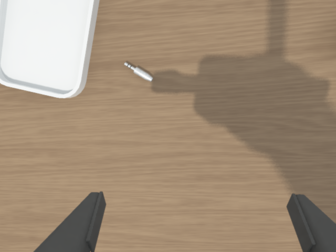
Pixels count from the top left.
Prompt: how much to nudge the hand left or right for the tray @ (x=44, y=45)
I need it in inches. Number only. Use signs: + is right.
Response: -6.3

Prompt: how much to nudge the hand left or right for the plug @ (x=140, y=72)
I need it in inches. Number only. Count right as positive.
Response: -2.0

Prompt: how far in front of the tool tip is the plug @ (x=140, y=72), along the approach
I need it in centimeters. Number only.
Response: 17.1

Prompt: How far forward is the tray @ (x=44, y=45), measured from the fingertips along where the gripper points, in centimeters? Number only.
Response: 20.1

